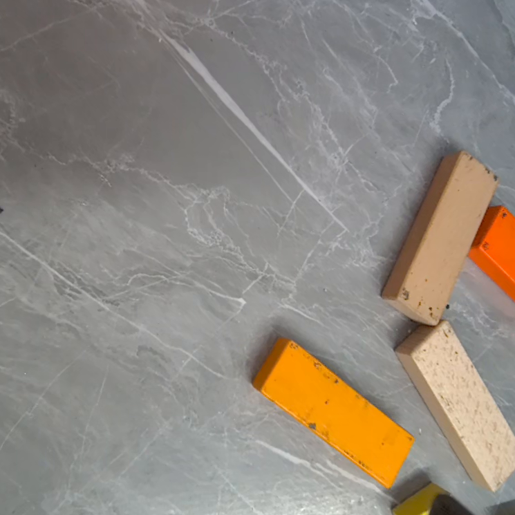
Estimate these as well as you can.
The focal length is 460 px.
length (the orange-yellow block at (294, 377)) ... 3 inches.
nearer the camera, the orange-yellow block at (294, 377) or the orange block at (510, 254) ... The orange-yellow block.
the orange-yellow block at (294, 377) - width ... 1 inch.
